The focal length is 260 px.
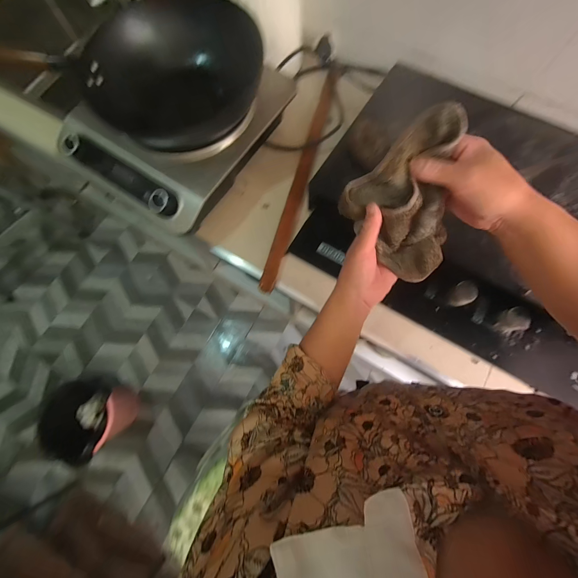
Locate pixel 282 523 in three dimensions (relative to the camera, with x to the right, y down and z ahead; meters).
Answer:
(-0.005, 0.155, 0.174)

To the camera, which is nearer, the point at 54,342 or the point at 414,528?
the point at 414,528

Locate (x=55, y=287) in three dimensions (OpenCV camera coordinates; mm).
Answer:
(-1148, -9, 1295)

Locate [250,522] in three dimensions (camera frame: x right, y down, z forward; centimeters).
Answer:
(-2.5, 15.1, 17.1)

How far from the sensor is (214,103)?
0.50m

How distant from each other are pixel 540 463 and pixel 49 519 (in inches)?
64.20

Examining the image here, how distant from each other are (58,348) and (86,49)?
4.047 ft

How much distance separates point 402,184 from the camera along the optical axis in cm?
27.2

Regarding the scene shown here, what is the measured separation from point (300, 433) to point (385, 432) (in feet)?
0.28

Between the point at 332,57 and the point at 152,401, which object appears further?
the point at 152,401

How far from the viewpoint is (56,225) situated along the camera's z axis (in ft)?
4.48

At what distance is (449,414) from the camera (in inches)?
10.18

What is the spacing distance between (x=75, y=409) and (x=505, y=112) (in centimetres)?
160.4

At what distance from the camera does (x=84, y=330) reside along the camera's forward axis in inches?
49.49

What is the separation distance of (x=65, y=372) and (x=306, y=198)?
54.92 inches

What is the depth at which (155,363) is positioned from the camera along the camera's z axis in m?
1.23

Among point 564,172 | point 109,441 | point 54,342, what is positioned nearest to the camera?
point 564,172

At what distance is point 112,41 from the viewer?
0.46m

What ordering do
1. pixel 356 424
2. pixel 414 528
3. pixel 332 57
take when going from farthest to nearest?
pixel 332 57
pixel 356 424
pixel 414 528

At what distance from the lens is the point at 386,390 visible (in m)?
0.31

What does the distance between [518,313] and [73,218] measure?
1892mm

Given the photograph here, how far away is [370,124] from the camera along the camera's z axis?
45.8cm
